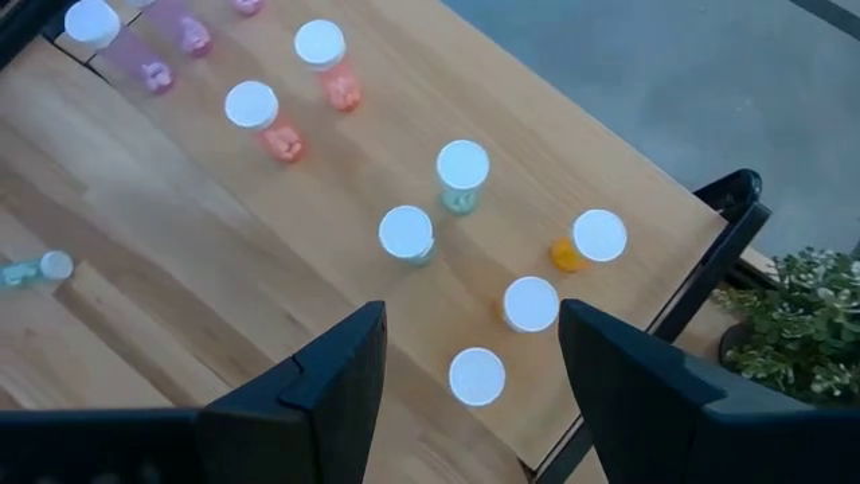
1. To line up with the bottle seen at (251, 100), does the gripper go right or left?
left
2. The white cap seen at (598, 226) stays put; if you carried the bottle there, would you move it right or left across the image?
right
